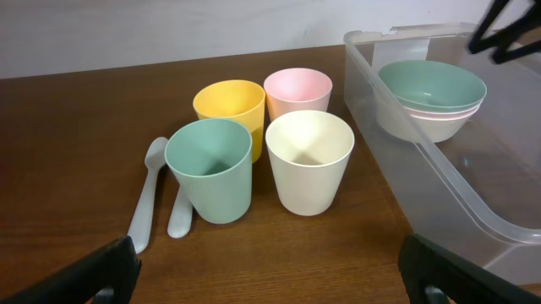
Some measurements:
Input: If the green bowl at x=434, y=87 were shoved to the right across the picture, would it head toward the edge or the middle?
Output: The edge
Input: As the camera sees it, are both 'the gripper isn't left of the green cup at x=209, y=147' and 'the green cup isn't right of the gripper' true?
Output: Yes
